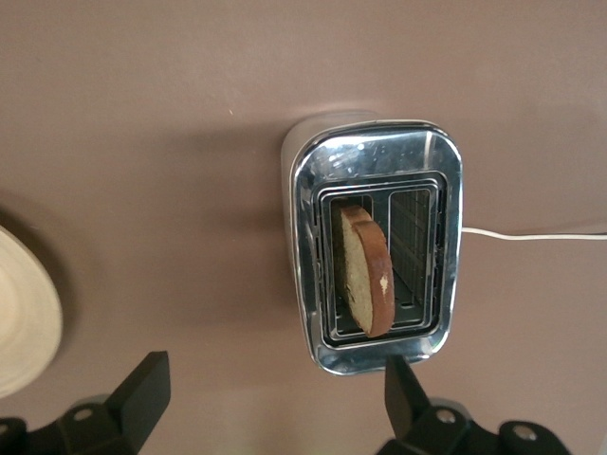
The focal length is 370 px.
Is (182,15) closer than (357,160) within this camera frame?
No

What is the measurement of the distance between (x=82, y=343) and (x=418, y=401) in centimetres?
56.5

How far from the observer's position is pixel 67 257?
0.488 meters

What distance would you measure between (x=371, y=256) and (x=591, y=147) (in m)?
0.460

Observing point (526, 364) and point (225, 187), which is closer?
point (225, 187)

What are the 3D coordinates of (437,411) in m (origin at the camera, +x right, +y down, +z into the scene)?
(0.039, 0.054, 0.107)

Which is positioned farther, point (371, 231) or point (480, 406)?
point (480, 406)

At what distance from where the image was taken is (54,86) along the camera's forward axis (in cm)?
42.0

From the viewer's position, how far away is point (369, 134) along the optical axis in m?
0.300

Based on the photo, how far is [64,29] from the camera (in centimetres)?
40.4

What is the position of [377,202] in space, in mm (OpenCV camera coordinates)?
(62, -23, 319)

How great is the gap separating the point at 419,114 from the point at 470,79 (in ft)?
0.259

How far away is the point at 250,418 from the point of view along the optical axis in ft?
2.008

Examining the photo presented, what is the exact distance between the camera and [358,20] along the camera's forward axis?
0.436 meters

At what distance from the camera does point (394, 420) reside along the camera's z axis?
5.21 inches

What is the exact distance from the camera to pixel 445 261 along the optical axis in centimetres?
34.5

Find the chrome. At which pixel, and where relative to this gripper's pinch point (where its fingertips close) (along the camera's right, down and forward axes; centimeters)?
(387, 154), offset (7.8, -12.2, 14.1)

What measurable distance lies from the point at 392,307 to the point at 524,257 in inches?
15.64
